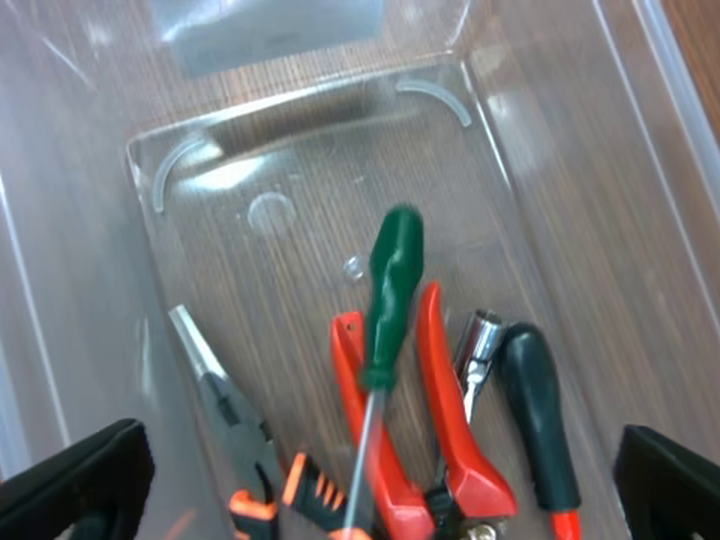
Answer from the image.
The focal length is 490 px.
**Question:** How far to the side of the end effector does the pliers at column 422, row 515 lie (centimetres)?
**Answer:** 1.5 right

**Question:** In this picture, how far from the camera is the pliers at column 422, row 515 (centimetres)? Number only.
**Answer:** 18.2

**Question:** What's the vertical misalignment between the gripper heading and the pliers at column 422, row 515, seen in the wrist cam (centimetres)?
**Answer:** 8.9 down

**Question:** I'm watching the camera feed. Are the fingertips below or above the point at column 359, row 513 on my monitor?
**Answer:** above

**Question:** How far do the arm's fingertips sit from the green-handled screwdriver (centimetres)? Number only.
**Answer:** 10.4

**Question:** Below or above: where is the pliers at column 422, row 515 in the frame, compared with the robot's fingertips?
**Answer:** below

